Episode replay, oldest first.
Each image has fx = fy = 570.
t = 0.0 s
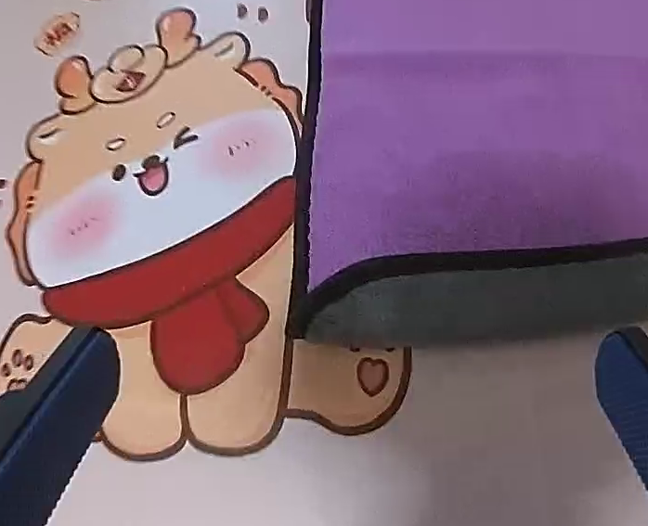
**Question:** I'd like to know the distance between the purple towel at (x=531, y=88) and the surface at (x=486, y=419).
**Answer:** 181 millimetres

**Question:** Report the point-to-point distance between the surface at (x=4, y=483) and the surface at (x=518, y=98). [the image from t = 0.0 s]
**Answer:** 297 millimetres

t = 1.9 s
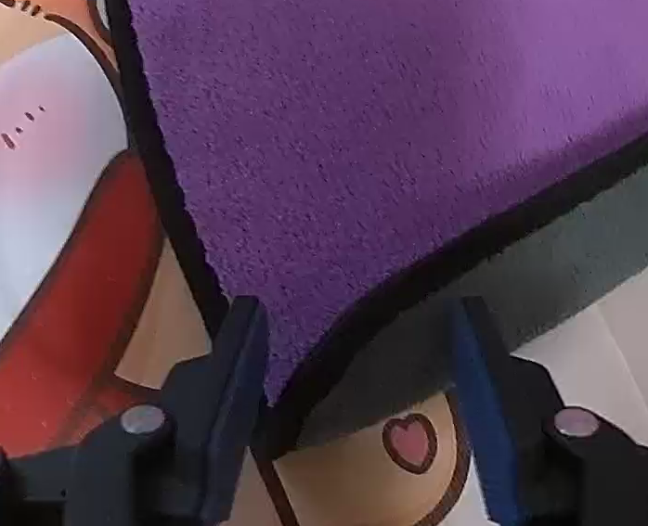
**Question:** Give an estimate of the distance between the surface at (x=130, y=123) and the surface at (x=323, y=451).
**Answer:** 100 millimetres

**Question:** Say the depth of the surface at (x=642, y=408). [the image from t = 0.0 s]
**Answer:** 93 millimetres

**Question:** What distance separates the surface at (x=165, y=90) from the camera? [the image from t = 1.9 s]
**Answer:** 145 millimetres

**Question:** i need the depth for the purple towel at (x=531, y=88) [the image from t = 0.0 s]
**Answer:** 294 millimetres

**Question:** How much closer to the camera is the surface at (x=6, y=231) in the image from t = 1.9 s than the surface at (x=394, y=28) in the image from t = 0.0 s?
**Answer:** 178 millimetres

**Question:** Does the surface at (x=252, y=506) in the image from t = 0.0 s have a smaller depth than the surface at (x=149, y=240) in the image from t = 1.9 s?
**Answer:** No

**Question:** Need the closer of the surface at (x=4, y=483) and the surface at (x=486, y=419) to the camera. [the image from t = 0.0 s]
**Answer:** The surface at (x=4, y=483)

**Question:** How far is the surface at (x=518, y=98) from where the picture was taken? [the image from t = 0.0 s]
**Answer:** 292 millimetres

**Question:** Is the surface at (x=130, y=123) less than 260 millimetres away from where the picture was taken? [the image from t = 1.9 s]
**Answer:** Yes

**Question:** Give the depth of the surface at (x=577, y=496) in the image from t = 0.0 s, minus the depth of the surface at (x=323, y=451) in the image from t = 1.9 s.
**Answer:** 73 millimetres

